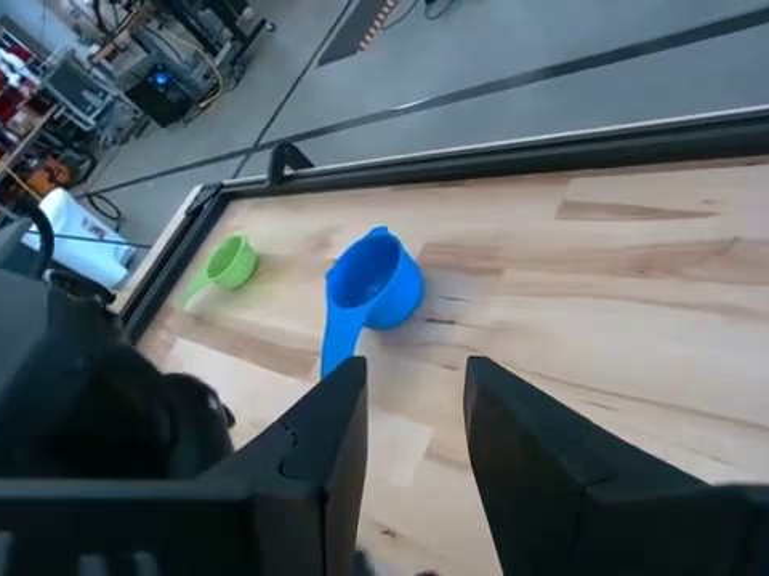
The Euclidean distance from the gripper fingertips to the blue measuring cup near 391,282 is 29.3 centimeters.
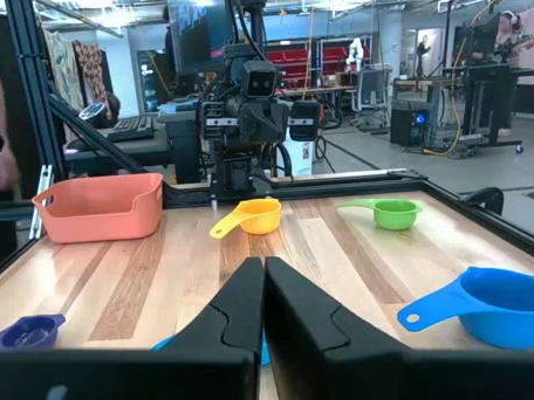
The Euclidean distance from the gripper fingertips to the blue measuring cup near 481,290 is 35.8 centimeters.
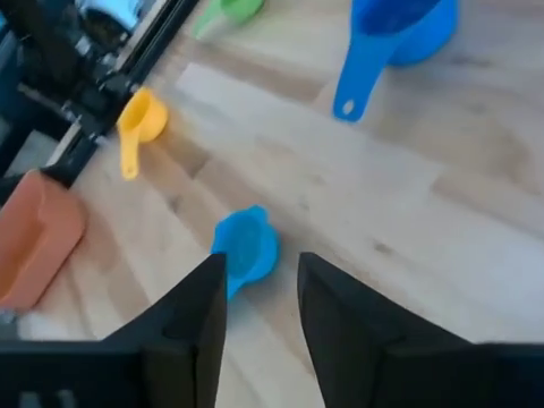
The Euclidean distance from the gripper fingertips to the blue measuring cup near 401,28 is 26.9 centimeters.
